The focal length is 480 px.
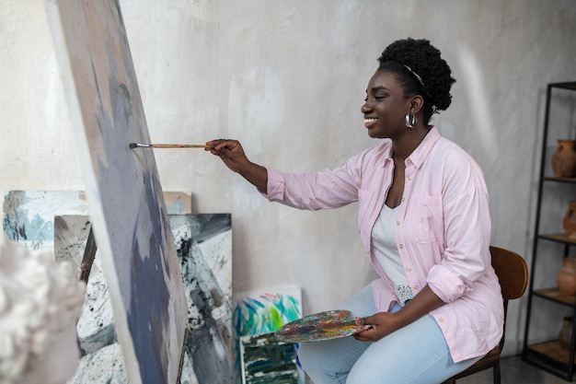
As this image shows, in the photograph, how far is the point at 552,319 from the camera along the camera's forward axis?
9.89 feet

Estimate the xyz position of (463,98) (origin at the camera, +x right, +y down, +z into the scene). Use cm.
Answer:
(91, -48, 251)

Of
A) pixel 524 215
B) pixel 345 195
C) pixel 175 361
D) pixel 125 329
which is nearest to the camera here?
pixel 125 329

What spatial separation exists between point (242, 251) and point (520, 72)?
1.83 metres

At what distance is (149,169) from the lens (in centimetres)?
122

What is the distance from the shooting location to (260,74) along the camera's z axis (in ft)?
6.82

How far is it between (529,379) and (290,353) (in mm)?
1398

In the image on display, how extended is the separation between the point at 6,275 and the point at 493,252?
1639 mm

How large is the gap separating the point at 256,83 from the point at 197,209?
1.97 ft

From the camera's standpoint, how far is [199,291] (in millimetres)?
1980

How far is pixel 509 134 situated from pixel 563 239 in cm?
66

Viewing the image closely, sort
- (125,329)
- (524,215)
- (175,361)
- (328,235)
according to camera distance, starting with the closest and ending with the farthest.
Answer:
(125,329), (175,361), (328,235), (524,215)

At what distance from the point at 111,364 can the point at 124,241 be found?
3.98 feet

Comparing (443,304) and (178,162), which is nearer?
(443,304)

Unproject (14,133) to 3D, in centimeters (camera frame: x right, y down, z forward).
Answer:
(-104, -22, 183)

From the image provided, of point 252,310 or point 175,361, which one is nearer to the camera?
point 175,361

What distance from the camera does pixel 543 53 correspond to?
2738 millimetres

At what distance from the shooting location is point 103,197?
76cm

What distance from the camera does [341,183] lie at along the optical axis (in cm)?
187

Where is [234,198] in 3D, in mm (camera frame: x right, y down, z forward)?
(-236, 28, 2113)

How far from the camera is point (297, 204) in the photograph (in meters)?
1.84

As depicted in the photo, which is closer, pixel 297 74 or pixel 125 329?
pixel 125 329

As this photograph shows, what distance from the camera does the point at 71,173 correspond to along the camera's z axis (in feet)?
6.19
